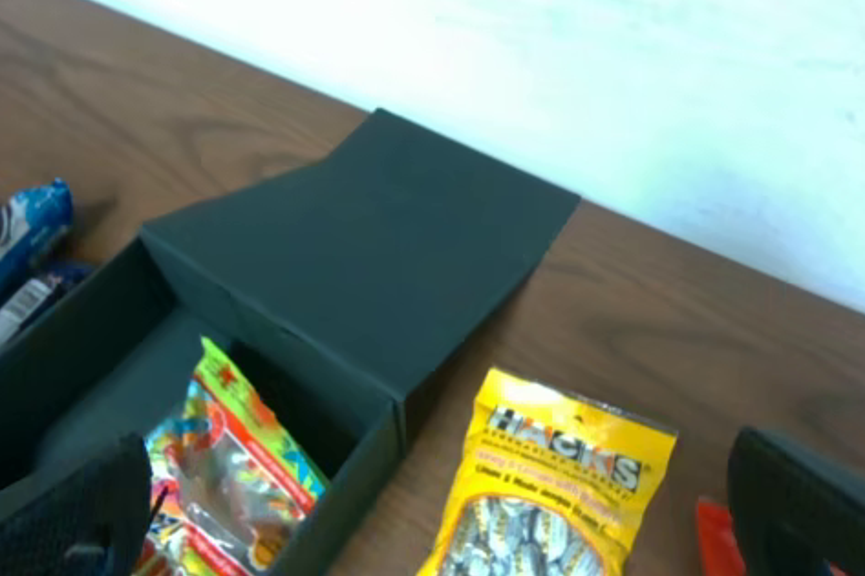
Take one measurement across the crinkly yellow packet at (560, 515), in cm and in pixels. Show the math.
Physical span: about 10.0 cm
Endpoints: (455, 479), (633, 540)
Span in the image = sqrt((633 - 455)^2 + (540 - 479)^2) = 188 px
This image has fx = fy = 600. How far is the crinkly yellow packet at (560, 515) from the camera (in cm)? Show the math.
Distance = focal length * physical span / span in the image = 600 * 10.0 / 188 = 31.9 cm
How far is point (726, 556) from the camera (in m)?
0.30
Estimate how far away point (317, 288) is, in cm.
35.0
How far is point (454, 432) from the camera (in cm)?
36.7
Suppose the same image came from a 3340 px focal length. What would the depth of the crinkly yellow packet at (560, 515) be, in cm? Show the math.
Distance = focal length * physical span / span in the image = 3340 * 10.0 / 188 = 177.7 cm
